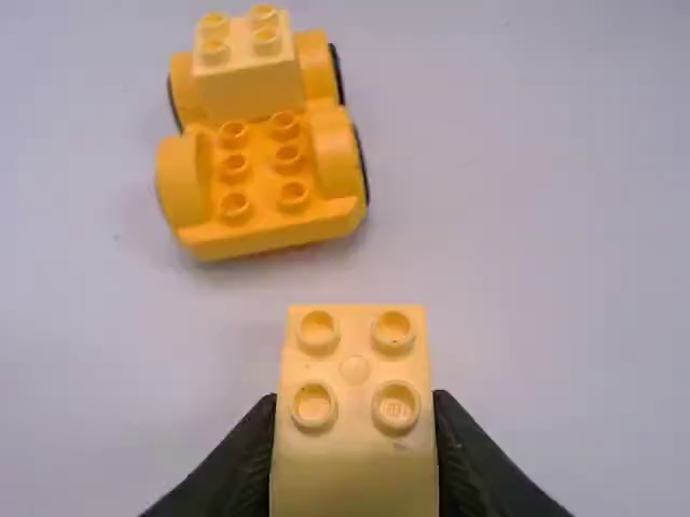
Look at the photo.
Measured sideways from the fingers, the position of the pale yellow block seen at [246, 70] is 0.033 meters to the left.
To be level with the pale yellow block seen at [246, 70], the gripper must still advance 0.070 meters.
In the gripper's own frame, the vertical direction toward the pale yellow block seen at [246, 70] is up.
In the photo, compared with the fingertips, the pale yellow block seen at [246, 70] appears higher.
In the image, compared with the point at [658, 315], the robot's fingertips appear lower.
